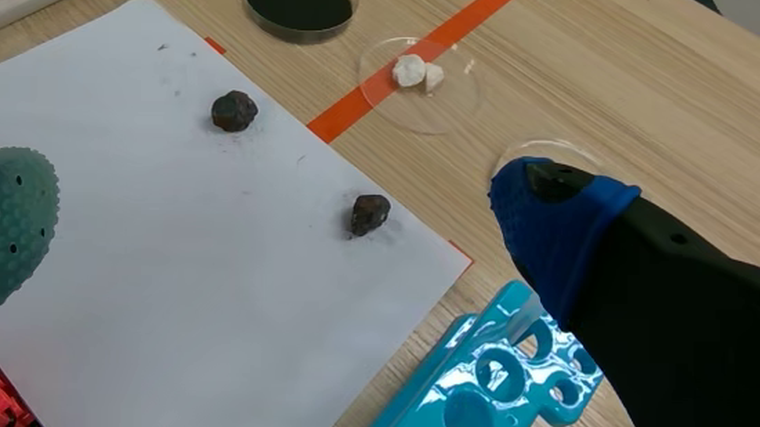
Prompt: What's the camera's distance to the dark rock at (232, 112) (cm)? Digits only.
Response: 33.5

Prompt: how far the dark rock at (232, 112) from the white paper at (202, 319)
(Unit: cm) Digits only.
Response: 12.5

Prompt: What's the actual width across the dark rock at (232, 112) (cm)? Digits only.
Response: 2.6

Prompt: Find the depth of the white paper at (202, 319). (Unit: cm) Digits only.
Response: 27.9

